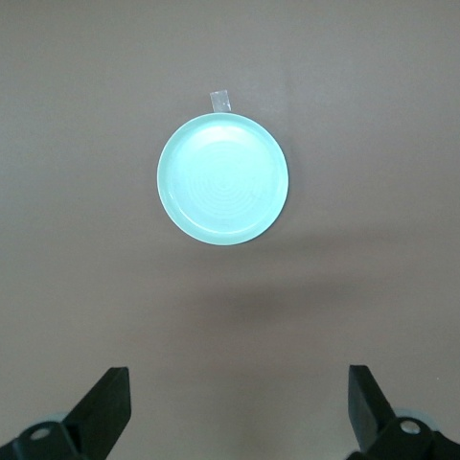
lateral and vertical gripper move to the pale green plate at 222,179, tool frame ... 5 cm left, then 11 cm up
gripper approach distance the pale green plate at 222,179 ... 38 cm
